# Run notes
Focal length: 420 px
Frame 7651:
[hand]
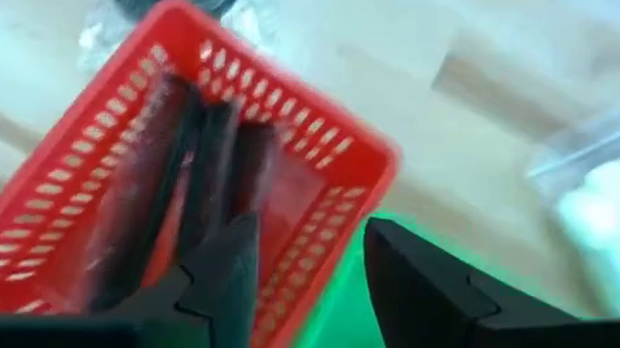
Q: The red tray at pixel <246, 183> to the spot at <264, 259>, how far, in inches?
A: 1.8 inches
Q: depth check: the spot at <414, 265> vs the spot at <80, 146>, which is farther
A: the spot at <80, 146>
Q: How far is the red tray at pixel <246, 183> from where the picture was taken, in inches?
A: 7.2 inches
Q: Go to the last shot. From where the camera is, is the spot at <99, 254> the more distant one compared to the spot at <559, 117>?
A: no
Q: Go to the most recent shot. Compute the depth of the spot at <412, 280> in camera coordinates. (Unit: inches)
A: 3.1 inches
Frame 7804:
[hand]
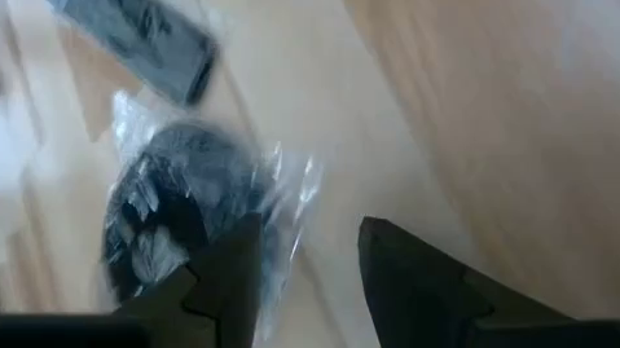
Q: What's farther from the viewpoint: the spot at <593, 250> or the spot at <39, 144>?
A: the spot at <39, 144>
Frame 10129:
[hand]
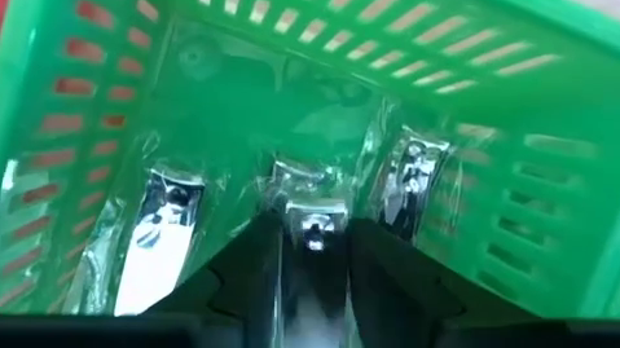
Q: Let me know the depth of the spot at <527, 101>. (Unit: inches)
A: 4.2 inches
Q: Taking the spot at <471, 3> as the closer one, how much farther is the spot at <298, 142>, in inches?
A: 2.0 inches
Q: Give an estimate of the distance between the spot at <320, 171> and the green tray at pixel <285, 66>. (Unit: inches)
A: 1.3 inches
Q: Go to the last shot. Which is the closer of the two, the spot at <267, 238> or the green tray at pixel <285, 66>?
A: the spot at <267, 238>
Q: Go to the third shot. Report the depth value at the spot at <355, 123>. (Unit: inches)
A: 5.0 inches
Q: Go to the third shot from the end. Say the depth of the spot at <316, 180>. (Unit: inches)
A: 8.4 inches
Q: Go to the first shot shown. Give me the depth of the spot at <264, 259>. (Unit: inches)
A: 8.1 inches
